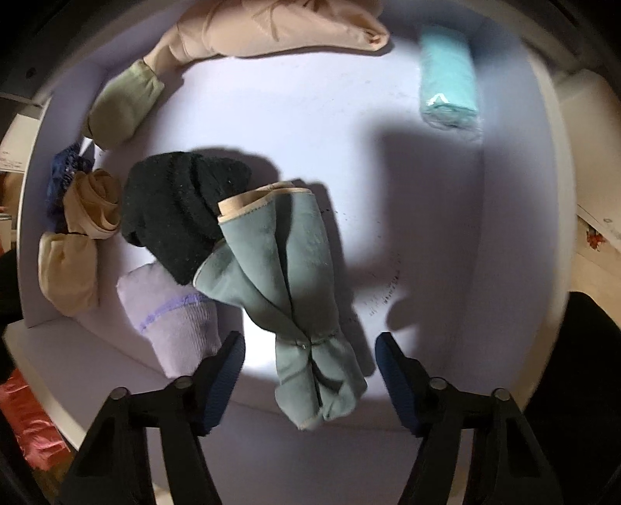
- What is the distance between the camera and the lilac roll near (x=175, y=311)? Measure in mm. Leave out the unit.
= 125
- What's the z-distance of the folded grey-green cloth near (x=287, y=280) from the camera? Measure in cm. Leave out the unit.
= 11.6
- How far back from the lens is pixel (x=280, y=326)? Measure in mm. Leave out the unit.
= 112
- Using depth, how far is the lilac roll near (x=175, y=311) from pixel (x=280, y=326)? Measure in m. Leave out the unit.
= 0.067
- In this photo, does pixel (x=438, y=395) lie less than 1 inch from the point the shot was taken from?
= no
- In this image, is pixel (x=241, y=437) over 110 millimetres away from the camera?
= yes
